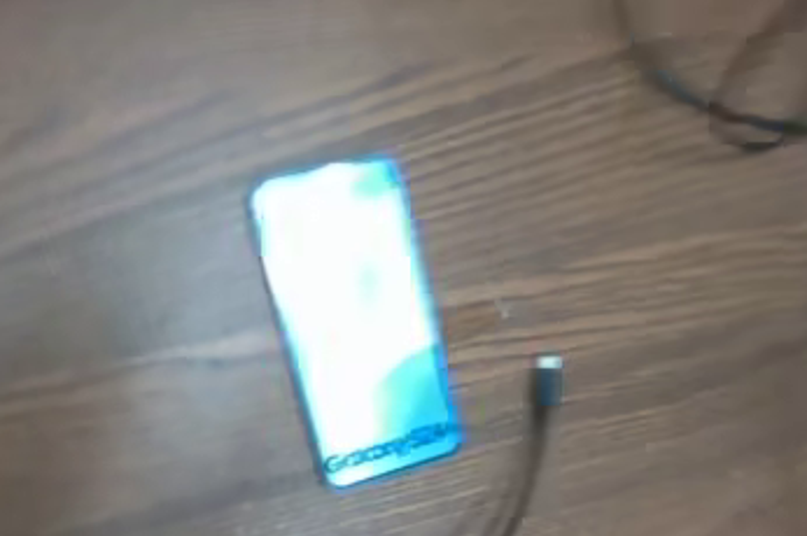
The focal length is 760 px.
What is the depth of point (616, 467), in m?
0.427
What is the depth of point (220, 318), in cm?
37.4
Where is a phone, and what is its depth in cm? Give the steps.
Position in the image: (332, 220)
Endpoints: (319, 168), (394, 471)
Apparent size = sqrt((394 - 319)^2 + (471 - 168)^2) = 312 px
Actual size: about 15.9 cm
Distance = focal length * actual size / apparent size = 760 * 15.9 / 312 = 38.7 cm
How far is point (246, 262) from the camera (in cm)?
37.8
